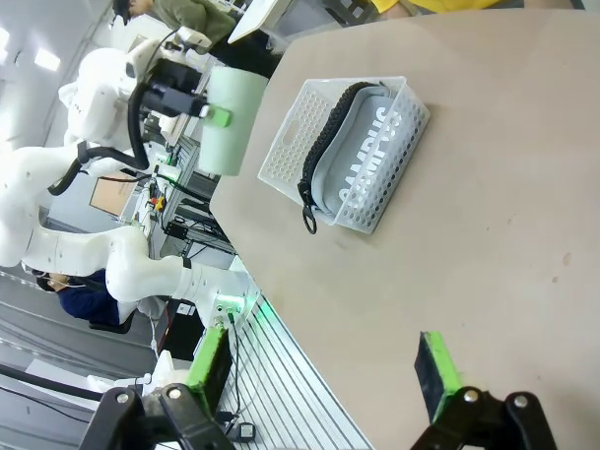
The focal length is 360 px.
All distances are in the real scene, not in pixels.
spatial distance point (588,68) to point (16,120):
399.1 centimeters.
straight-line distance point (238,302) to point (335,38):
73.6 centimeters.
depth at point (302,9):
320.9 centimeters.
